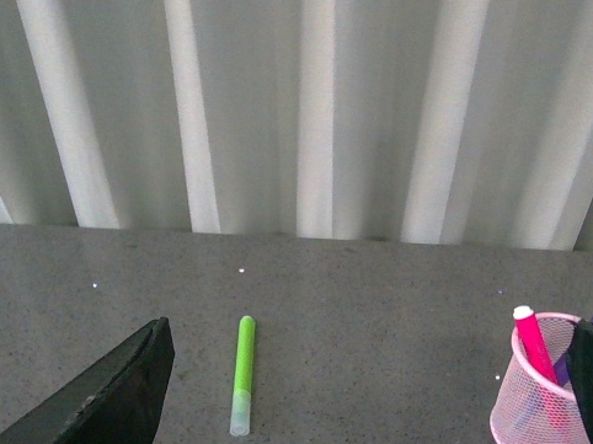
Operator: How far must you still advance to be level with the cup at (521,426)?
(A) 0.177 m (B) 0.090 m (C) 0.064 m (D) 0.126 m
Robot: (A)
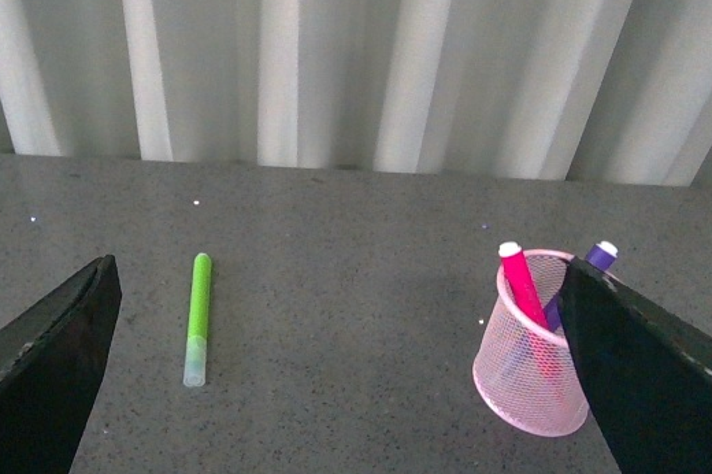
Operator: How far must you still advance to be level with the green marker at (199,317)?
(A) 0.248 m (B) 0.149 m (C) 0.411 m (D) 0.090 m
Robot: (A)
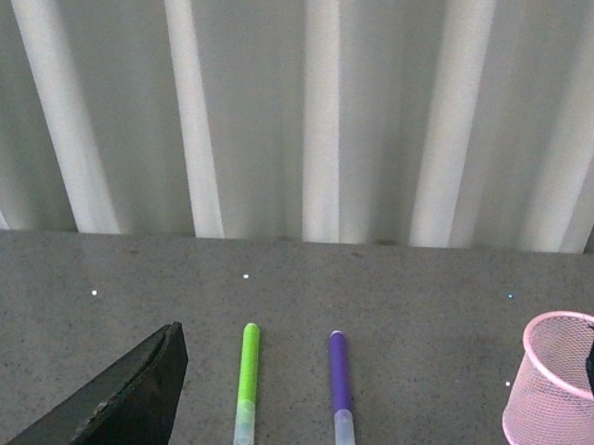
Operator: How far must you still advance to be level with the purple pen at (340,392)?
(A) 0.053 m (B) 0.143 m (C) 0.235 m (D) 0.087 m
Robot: (C)
